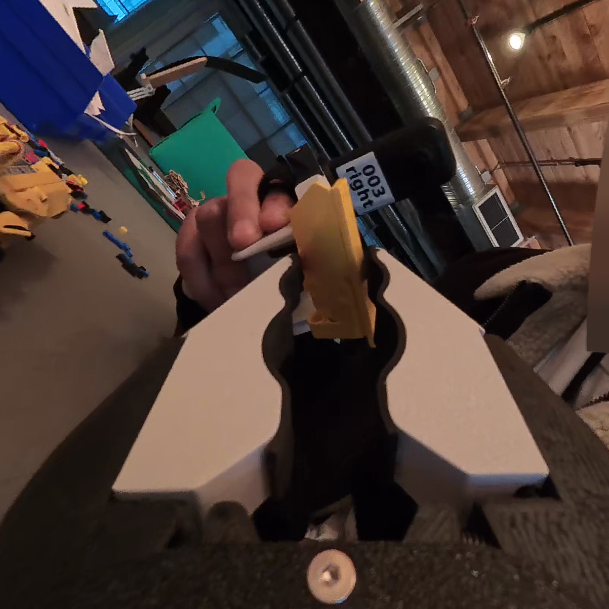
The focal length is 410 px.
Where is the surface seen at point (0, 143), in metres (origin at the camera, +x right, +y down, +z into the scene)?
(-0.126, -0.068, 0.182)

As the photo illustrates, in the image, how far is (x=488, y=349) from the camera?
0.286ft

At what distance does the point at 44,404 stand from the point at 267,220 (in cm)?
13.3

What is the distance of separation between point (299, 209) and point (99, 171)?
59.3cm

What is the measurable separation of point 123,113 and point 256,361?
692 millimetres

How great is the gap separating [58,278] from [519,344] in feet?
1.104

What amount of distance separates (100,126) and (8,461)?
52.5 centimetres

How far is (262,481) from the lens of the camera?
7.2 cm

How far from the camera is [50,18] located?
43.6cm

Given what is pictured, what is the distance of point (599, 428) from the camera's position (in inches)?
8.79

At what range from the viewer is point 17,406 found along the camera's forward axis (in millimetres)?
187

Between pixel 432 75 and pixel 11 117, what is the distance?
4.431m

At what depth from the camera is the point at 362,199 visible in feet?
0.960

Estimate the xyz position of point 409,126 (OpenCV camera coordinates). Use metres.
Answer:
(0.070, -0.117, 0.259)

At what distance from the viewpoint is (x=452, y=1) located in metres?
3.373

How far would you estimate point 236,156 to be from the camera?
1.424 m

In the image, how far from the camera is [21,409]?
0.618ft

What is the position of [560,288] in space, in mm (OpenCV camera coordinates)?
(200, -13, 300)
